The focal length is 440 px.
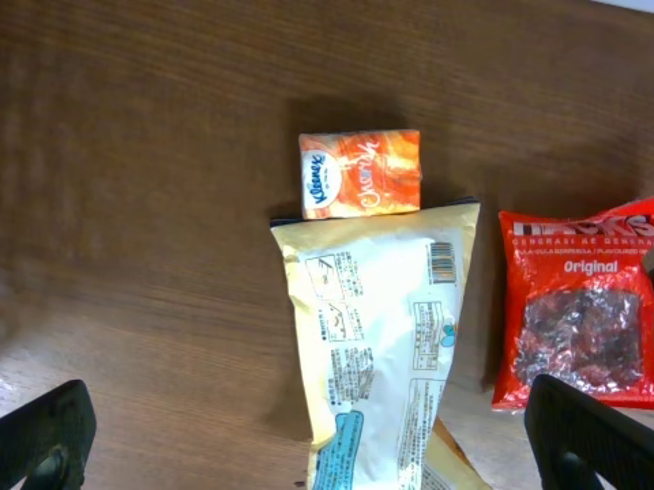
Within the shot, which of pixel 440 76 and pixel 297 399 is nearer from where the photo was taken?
pixel 440 76

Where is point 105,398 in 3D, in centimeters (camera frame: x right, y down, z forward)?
(-16.5, 11.4, 32.2)

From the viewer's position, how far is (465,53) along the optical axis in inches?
11.45

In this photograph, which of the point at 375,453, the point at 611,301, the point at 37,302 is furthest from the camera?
the point at 37,302

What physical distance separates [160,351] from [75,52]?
0.21m

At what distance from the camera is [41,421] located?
0.247ft

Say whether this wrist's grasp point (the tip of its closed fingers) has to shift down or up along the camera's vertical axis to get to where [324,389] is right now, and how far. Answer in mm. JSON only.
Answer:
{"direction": "down", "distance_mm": 58}

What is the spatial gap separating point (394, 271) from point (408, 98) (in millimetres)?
116

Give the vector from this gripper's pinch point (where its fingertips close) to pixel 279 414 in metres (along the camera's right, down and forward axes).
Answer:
(-0.031, 0.093, 0.233)

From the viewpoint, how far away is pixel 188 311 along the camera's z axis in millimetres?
313

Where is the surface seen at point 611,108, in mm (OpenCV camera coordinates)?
(190, -92, 300)

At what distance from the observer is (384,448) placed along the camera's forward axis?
10.18 inches

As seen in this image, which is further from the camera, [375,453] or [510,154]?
[510,154]

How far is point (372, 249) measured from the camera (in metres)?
0.28

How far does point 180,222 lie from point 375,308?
14.5cm

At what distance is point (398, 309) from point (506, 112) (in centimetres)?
15.1

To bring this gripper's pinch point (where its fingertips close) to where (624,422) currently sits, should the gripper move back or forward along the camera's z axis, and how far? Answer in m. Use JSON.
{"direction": "back", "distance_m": 0.020}

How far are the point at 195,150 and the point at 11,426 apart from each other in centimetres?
24.7

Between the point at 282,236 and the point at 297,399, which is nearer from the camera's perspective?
the point at 282,236

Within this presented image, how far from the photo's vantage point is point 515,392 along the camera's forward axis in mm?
310

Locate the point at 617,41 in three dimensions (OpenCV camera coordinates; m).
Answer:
(0.190, -0.133, 0.293)

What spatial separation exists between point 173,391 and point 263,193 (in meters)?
0.16

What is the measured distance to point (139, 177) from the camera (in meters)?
0.30

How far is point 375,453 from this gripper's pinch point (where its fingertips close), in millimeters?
189

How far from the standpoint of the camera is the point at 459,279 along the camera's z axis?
0.27 meters

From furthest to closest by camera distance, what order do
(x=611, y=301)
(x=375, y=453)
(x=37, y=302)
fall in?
(x=37, y=302), (x=611, y=301), (x=375, y=453)

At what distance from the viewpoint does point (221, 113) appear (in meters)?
0.29
